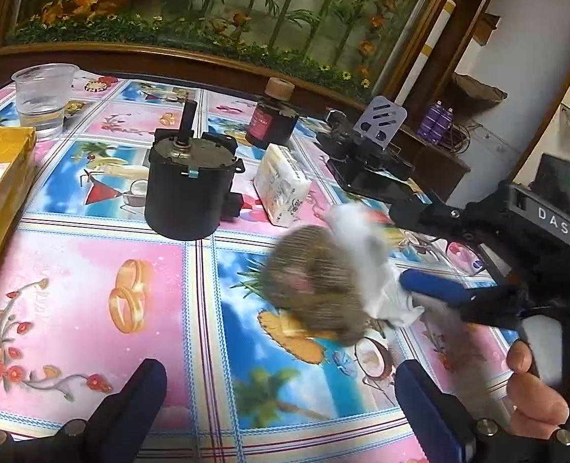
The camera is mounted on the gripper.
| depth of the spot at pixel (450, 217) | 148 mm |
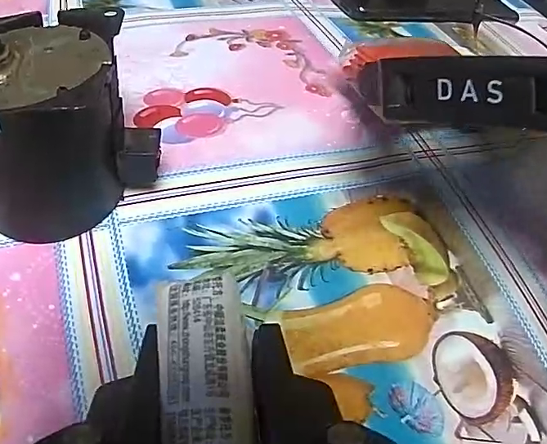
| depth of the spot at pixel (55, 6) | 276 mm |
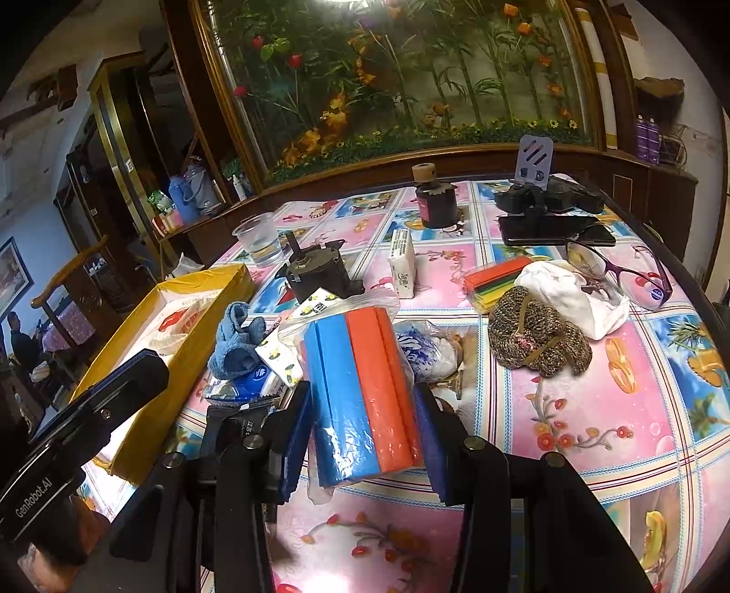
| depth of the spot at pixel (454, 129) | 1026 mm |
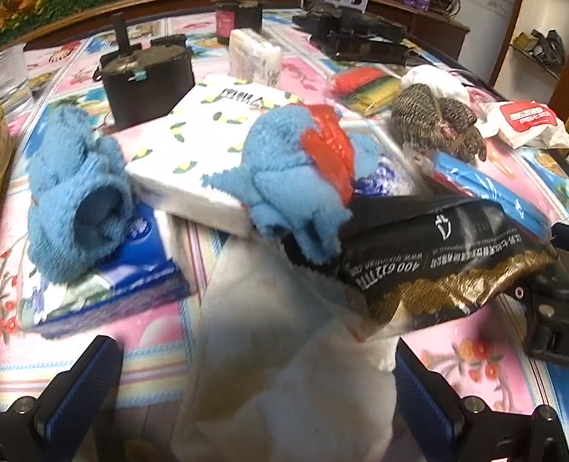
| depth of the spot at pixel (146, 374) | 100 mm |
